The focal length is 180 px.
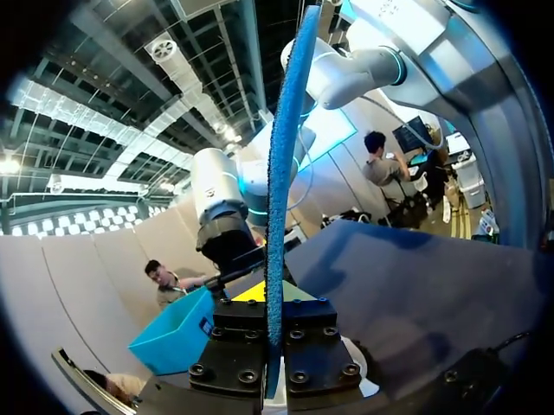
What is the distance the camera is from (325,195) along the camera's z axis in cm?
215.9

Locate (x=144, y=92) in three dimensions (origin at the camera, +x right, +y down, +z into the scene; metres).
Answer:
(-3.336, -3.046, 3.025)

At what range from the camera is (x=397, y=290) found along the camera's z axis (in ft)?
0.89

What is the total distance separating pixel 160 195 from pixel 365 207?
7.83 metres

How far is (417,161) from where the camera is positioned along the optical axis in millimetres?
1684

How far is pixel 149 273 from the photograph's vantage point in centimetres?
137.8

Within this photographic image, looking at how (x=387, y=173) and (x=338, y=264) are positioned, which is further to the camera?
(x=387, y=173)

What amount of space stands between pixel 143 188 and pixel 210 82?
4713mm

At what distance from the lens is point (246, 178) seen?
0.38m

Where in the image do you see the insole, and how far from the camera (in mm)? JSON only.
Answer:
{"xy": [281, 172], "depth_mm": 64}

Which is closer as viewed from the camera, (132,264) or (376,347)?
(376,347)

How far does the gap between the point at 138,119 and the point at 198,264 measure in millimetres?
4503

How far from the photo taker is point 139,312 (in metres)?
1.36

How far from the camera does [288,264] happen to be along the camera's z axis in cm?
81.6

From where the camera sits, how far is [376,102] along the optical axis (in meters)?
0.35

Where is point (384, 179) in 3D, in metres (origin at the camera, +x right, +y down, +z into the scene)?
(1.076, -0.320, 1.555)

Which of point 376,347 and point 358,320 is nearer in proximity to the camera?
point 376,347

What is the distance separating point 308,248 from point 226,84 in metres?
5.83
